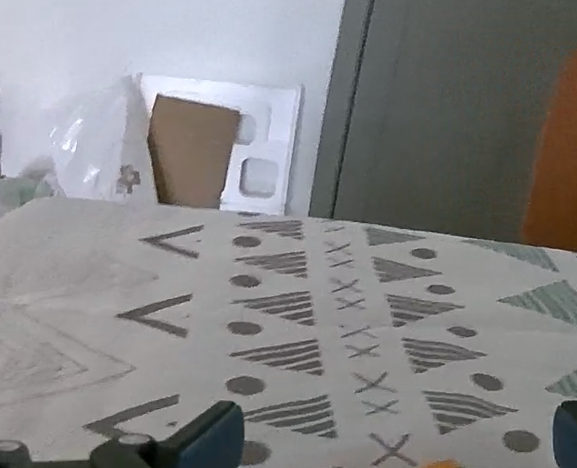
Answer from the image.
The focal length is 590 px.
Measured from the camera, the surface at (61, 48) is 155 centimetres away.
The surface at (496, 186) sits 169 centimetres from the camera.
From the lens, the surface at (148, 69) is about 158 centimetres away.
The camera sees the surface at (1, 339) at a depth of 29 centimetres.
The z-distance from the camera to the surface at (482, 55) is 151 centimetres.
